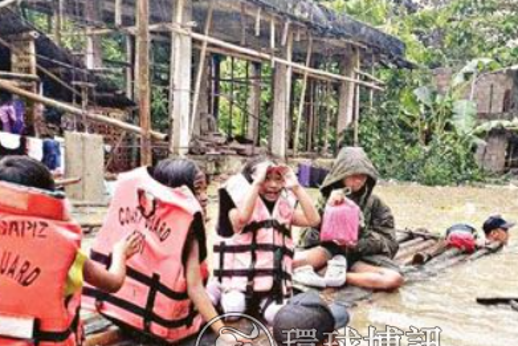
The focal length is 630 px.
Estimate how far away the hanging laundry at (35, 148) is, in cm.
847.7
